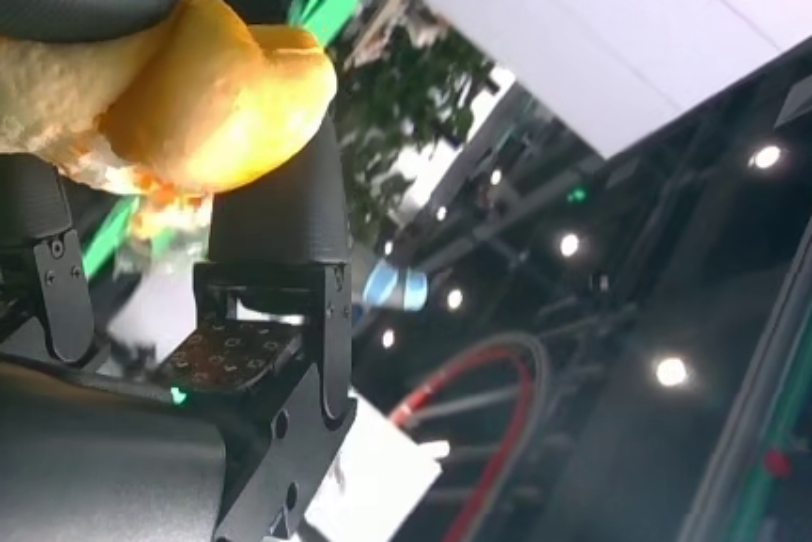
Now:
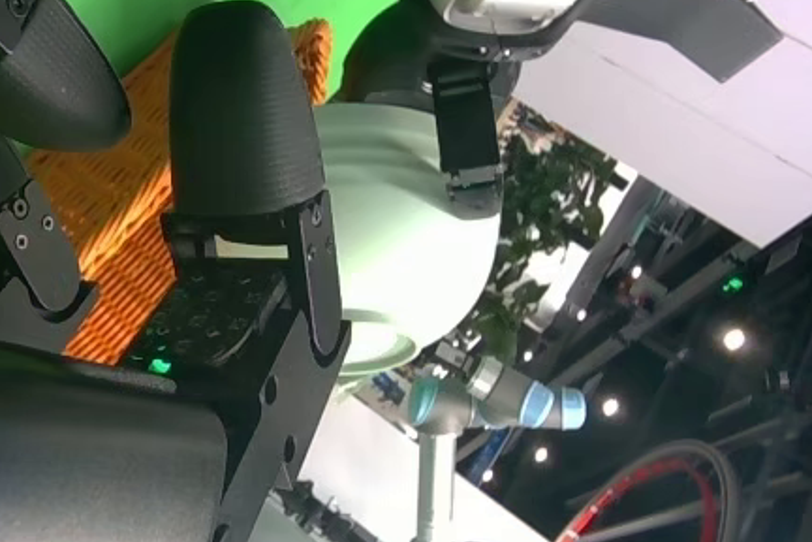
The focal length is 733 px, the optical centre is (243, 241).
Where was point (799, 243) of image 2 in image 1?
[638, 163]
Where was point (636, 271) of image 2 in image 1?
[495, 177]
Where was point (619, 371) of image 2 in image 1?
[467, 268]
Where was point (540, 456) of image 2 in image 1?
[387, 339]
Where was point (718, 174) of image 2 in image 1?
[582, 83]
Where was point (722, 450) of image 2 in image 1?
[543, 342]
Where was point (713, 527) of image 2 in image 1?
[525, 409]
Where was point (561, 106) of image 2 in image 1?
out of view
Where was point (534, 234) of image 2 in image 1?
[408, 128]
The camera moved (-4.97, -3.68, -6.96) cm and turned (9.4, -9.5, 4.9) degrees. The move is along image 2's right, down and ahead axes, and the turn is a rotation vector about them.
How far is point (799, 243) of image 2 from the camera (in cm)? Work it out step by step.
Same point in image 1: (638, 163)
Lens distortion: too large to triangulate
Estimated depth ≈ 478.6 cm
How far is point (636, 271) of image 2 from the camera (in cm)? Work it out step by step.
Same point in image 1: (495, 177)
Lens distortion: small
With the camera's turn undone = (495, 177) rotated by (-9.4, 9.5, -4.9) degrees = (638, 269)
Shift in x = 638 - 636 = 2 px, too small to triangulate
Estimated depth ≈ 559.6 cm
